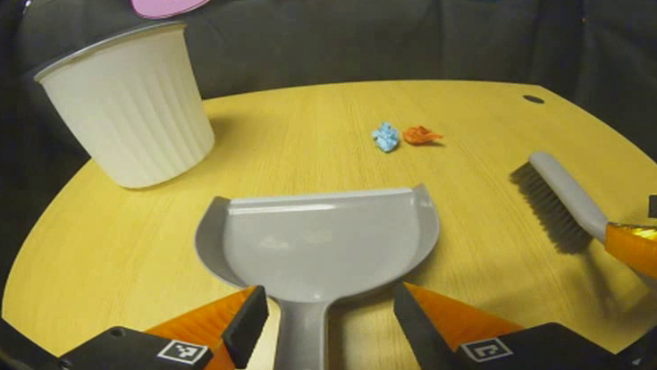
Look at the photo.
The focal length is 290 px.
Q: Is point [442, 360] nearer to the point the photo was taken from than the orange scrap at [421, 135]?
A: yes
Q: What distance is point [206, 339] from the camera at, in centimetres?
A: 8.0 cm
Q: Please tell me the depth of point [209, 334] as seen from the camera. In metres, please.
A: 0.083 m
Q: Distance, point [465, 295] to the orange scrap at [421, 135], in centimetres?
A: 25.6 cm
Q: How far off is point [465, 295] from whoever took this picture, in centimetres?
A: 18.1 cm
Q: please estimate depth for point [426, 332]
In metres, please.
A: 0.091 m
